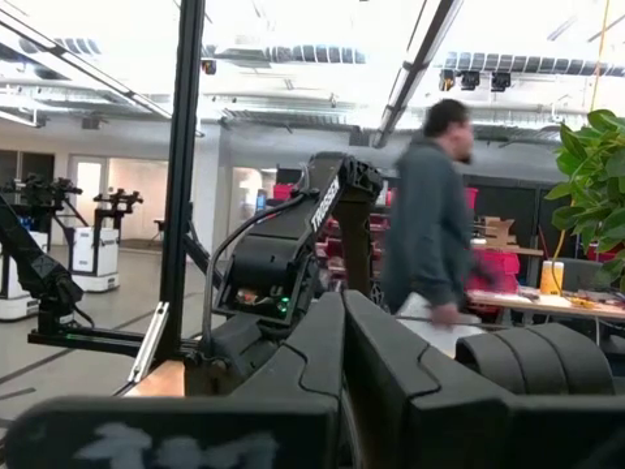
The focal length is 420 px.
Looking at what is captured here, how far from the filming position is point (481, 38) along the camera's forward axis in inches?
129.80

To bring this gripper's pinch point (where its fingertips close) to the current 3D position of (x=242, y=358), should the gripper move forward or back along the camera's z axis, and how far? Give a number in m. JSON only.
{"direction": "forward", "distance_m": 0.206}

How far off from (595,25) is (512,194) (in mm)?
1426

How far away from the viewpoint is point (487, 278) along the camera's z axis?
2.259 metres

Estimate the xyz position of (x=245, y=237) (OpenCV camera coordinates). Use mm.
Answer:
(-63, 3, 391)

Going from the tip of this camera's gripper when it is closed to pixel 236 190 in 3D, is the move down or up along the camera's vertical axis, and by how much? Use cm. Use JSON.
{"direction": "up", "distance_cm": 49.1}

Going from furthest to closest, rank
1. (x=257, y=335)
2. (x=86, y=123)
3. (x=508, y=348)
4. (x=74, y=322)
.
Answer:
(x=86, y=123)
(x=74, y=322)
(x=257, y=335)
(x=508, y=348)

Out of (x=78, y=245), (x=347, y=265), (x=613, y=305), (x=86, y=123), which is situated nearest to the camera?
(x=347, y=265)

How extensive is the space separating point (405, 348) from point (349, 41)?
143.38 inches

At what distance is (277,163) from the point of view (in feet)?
14.969

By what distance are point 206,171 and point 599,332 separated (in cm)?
375.5

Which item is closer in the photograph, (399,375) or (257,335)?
(399,375)

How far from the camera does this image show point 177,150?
0.734 metres

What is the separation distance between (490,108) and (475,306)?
2.502 metres

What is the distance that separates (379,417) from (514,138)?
466.1 centimetres

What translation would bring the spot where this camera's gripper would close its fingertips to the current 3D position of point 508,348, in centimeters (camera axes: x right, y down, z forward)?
(12.5, 5.8, 17.7)

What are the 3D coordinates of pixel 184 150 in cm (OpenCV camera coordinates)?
(-22.7, -14.8, 73.6)

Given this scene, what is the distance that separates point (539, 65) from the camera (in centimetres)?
338.7

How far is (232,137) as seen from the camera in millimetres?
4557

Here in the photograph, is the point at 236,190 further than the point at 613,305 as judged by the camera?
Yes

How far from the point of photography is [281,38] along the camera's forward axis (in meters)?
3.384

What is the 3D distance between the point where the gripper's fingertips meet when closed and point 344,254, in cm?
55.4

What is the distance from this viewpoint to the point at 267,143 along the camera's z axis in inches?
179.66

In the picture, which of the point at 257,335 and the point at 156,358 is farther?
the point at 156,358

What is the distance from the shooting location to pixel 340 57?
353.9cm

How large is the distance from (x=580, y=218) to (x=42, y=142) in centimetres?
521.8

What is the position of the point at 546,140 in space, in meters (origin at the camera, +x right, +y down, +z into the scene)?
(2.302, -0.930, 4.208)
